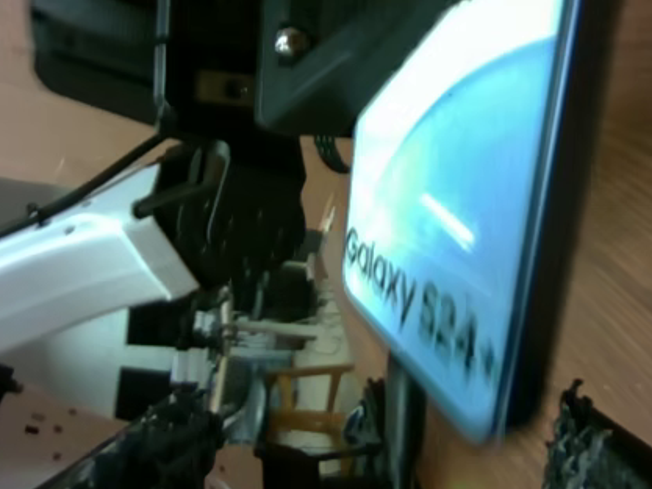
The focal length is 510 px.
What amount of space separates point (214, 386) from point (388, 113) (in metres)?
2.522

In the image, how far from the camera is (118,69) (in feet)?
0.731

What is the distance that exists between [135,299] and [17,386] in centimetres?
15.9

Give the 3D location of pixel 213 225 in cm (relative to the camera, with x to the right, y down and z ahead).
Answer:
(-5.4, -0.9, 25.7)

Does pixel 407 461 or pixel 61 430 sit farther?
pixel 407 461

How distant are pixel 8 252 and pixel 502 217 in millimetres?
266

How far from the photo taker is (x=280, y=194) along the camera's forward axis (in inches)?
10.22

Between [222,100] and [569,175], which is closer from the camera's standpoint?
[569,175]

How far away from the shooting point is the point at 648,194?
0.264 metres

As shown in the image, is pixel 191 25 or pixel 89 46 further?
pixel 89 46

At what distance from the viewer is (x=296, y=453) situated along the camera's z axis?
0.476 metres

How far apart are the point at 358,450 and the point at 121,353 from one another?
2.867m

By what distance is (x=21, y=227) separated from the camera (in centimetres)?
27.3

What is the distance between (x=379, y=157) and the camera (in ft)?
0.357

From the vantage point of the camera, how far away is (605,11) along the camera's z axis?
0.057 metres

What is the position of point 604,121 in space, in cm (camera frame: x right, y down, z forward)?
(17.6, -7.8, 30.1)

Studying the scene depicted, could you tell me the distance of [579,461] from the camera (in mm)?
80

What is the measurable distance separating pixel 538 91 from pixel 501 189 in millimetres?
14

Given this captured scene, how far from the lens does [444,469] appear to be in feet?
1.435

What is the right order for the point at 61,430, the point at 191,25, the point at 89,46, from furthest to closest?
the point at 61,430 → the point at 89,46 → the point at 191,25

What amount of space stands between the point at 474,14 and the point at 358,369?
25.00 inches

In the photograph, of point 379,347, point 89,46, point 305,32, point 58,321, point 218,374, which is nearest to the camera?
point 305,32

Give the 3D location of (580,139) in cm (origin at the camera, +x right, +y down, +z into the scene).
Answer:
(3.2, -1.3, 6.1)
